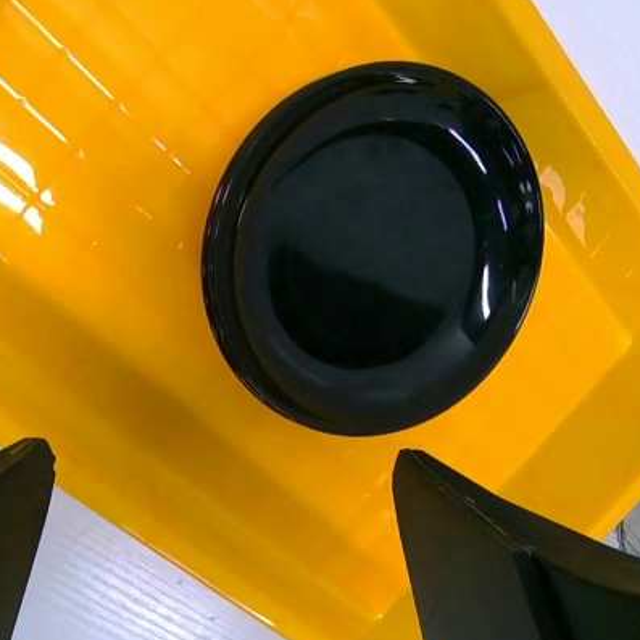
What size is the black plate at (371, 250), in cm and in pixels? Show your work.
Physical size ≈ 14.4 cm
Edge pixels: (373, 65), (373, 432)
Apparent size = 432 − 65 = 367 px
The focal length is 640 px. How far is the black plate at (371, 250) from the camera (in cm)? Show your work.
Depth = focal length × physical size ÷ apparent size = 640 × 14.4 ÷ 367 = 25.1 cm
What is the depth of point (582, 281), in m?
0.33
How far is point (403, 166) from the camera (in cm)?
25.5
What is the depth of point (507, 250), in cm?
26.9
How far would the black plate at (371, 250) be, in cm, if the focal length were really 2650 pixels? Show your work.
Depth = focal length × physical size ÷ apparent size = 2650 × 14.4 ÷ 367 = 104.0 cm
